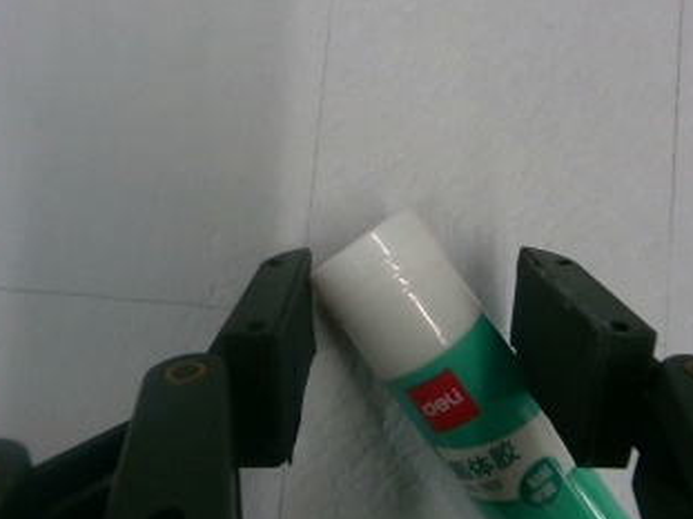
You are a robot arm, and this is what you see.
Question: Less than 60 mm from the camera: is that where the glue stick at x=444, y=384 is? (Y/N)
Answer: N

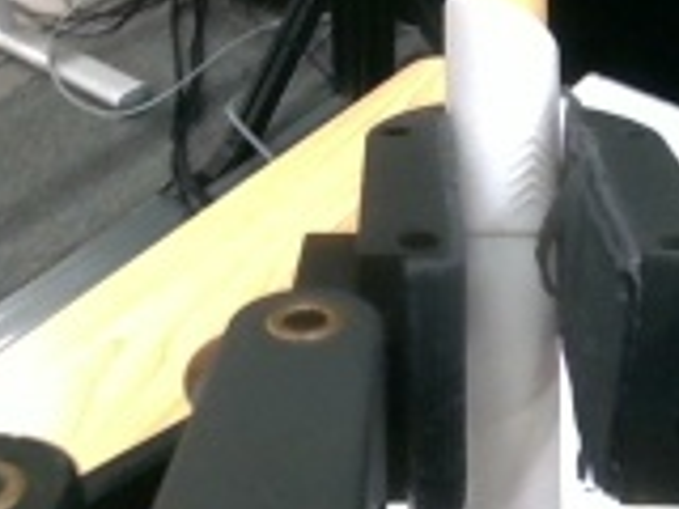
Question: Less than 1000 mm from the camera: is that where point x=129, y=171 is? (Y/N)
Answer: N

